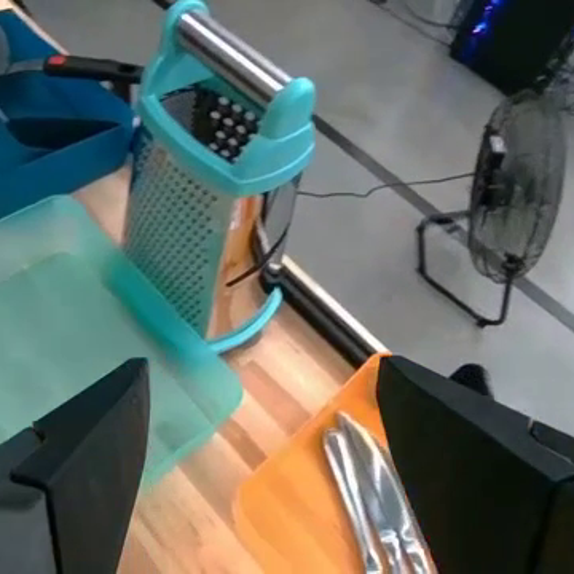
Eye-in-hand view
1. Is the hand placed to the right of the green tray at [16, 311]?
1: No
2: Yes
2
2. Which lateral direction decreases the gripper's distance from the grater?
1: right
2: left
2
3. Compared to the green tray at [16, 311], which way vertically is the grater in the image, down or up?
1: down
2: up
2
